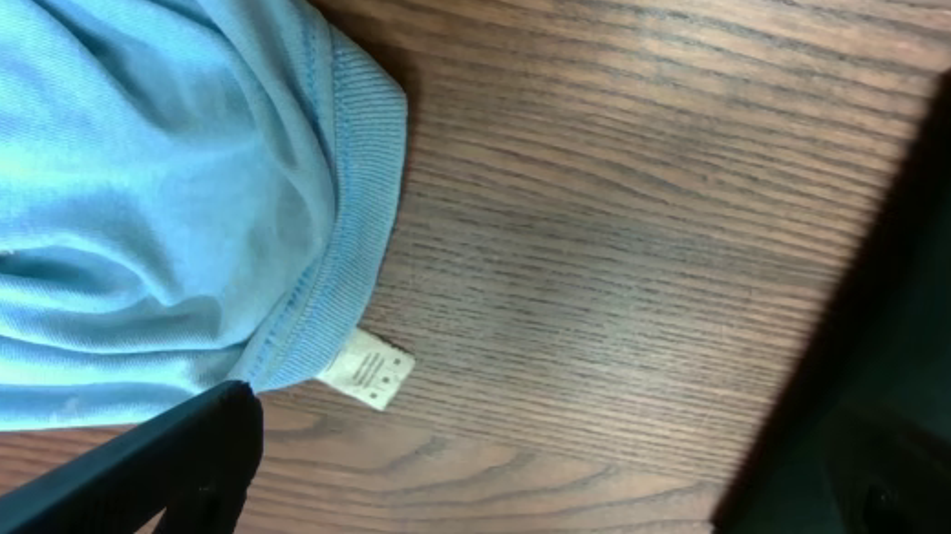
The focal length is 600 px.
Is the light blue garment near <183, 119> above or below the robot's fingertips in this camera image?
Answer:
above
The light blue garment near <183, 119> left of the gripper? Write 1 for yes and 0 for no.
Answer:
1
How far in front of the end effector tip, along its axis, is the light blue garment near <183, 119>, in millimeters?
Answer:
about 77 mm
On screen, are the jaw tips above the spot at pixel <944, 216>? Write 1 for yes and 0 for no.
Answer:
0
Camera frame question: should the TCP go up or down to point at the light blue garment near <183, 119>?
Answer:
up
